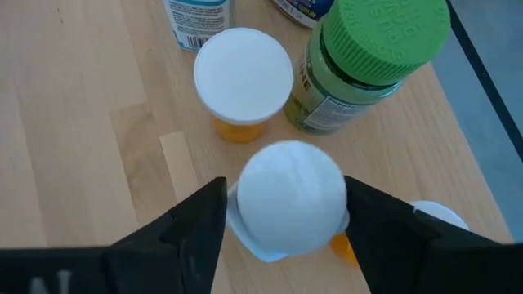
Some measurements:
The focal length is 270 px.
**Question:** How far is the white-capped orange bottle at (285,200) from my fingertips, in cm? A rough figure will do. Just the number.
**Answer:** 2

